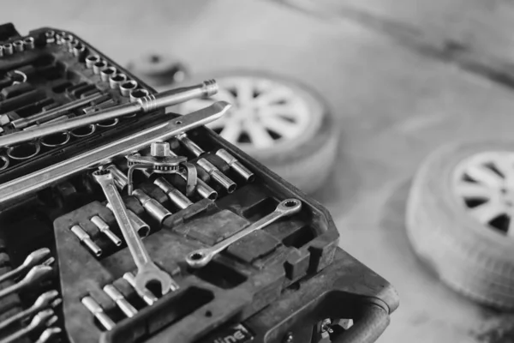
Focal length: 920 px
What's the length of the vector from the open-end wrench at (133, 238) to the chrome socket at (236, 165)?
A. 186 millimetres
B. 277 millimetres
A
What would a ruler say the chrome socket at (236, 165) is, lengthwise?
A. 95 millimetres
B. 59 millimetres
B
